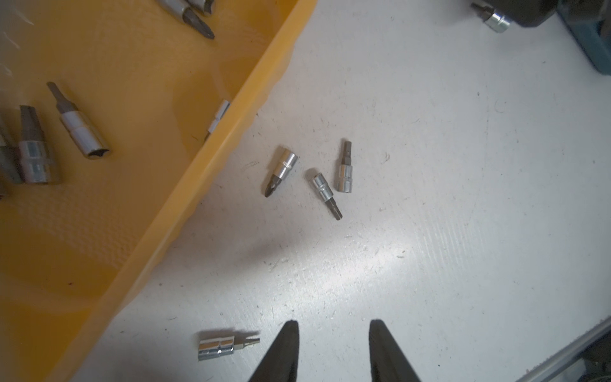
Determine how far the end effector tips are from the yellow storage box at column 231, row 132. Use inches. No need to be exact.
3
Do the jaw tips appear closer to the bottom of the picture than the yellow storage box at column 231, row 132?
yes
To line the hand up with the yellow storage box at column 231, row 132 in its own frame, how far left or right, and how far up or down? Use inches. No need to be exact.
left by 1 and up by 3
